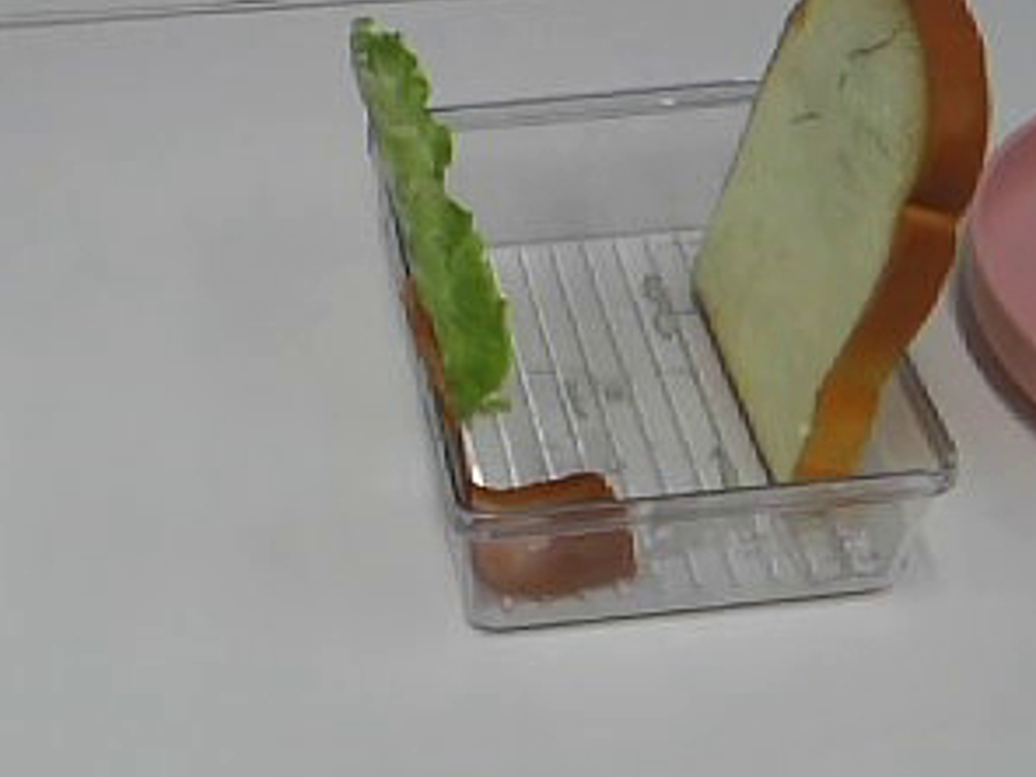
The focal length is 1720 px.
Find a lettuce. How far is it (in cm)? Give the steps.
Pixel: (453, 281)
Endpoints: (380, 28), (494, 407)
Size in pixels = √((494 − 380)² + (407 − 28)²) = 396 px
Physical size ≈ 11.6 cm
Distance from the camera = focal length × physical size ÷ size in pixels = 1720 × 11.6 ÷ 396 = 50.4 cm
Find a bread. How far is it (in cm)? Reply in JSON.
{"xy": [827, 250], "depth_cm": 47.2}
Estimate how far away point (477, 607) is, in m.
0.47
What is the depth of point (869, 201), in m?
0.45
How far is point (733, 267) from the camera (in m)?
0.53
